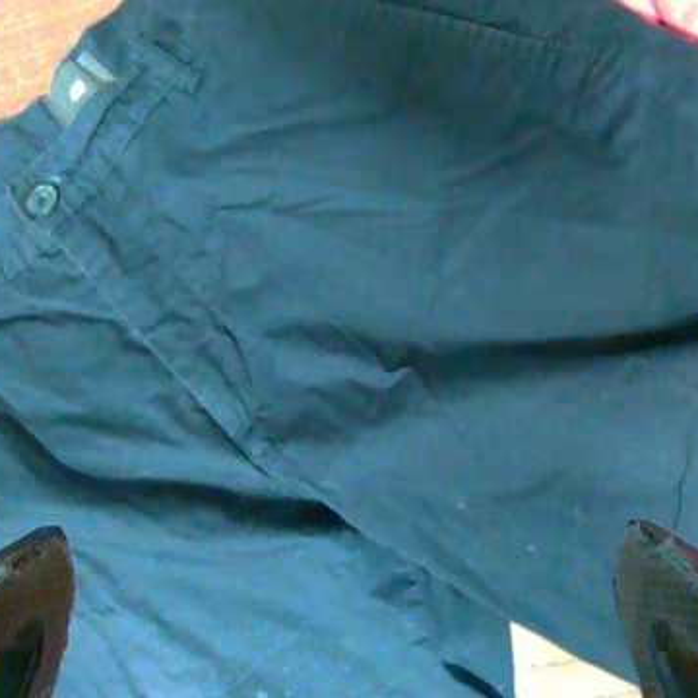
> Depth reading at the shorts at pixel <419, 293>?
Approx. 0.337 m.
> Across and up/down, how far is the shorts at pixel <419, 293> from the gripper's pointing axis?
Right by 0.041 m, then down by 0.043 m.
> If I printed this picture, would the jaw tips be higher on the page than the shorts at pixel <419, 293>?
No.
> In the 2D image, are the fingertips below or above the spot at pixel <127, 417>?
Below.
